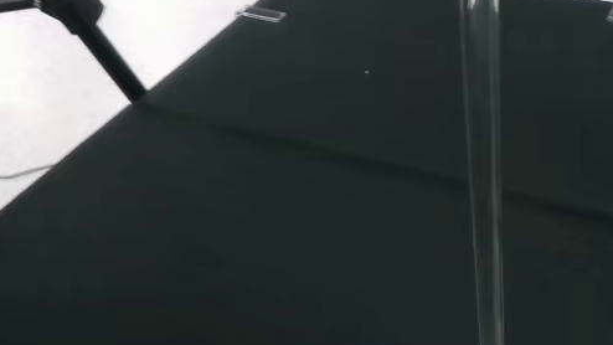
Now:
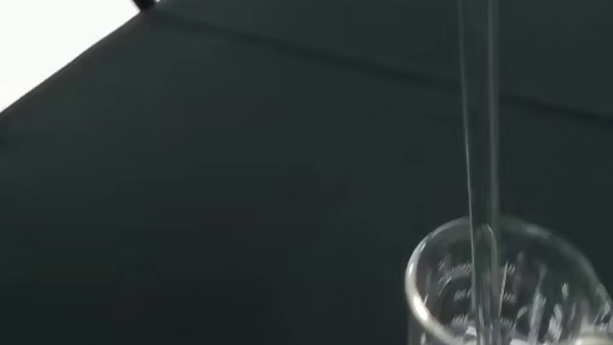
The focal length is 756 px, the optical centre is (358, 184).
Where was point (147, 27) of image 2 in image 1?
[136, 120]
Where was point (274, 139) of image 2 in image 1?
[261, 238]
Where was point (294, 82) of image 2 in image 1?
[280, 176]
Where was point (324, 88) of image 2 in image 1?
[309, 182]
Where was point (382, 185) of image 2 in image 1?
[366, 286]
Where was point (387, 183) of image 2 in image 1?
[371, 283]
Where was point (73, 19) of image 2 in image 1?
[62, 70]
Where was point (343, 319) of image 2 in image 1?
out of view
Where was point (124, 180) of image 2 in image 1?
[115, 286]
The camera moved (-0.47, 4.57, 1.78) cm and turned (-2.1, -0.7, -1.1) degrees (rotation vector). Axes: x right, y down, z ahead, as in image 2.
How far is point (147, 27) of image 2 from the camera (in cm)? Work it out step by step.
Match in image 1: (136, 120)
Lens distortion: small
Corrected for the turn = (136, 120) rotated by (2.1, 0.7, 1.1) degrees = (147, 88)
Parallax in y = 88 − 27 = 61 px
Pixels from centre = 88 − 184 = -96 px
Depth = (focal length × move down − pixels from centre × move ahead) ÷ parallax = (756 × 4.57 − (-96) × 1.78) ÷ 61 = (3454.92 − (-170.88)) ÷ 61 = 3625.8 ÷ 61 = 59.4 cm
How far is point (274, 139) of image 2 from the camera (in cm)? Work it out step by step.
Match in image 1: (261, 238)
Lens distortion: small
Corrected for the turn = (261, 238) rotated by (2.1, 0.7, 1.1) degrees = (270, 208)
Parallax in y = 208 − 139 = 69 px
Pixels from centre = 208 − 184 = 24 px
Depth = (focal length × move down − pixels from centre × move ahead) ÷ parallax = (756 × 4.57 − 24 × 1.78) ÷ 69 = (3454.92 − 42.72) ÷ 69 = 3412.2 ÷ 69 = 49.5 cm
